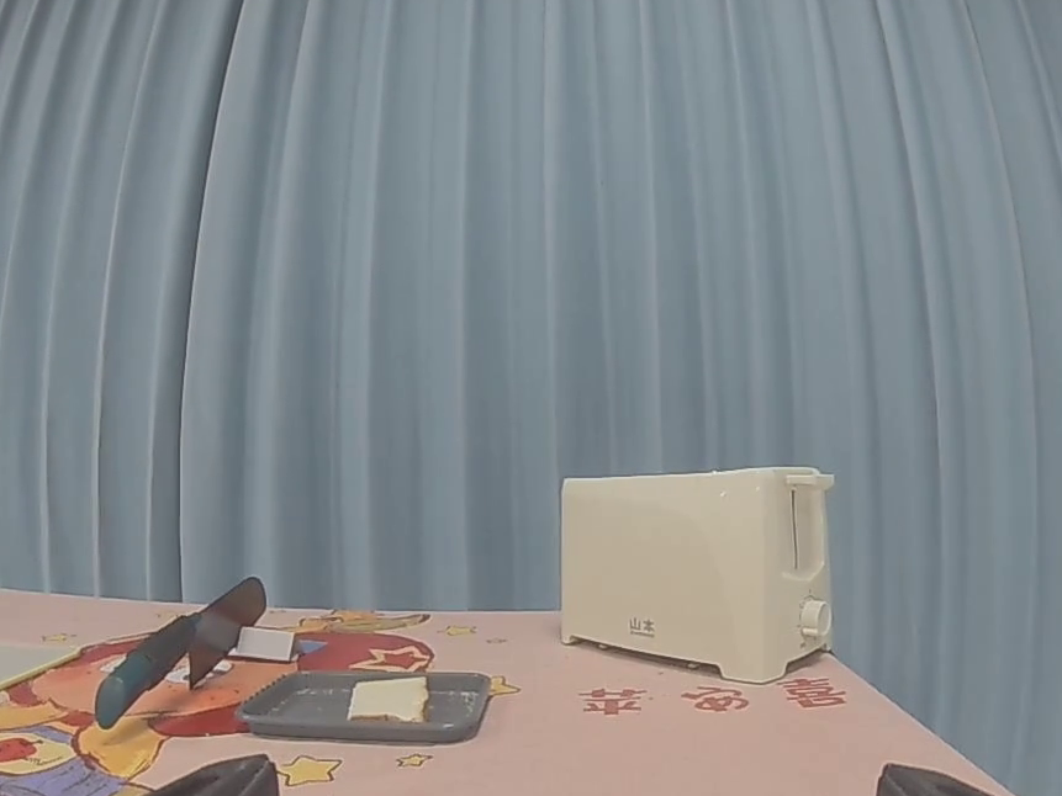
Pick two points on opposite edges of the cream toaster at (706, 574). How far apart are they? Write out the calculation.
Real span: about 23.8 cm
Edges: (561, 574), (829, 574)
Span in the image = 829 - 561 = 268 px
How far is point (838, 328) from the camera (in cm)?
125.8
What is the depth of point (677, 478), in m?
0.516
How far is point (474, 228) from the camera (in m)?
1.309
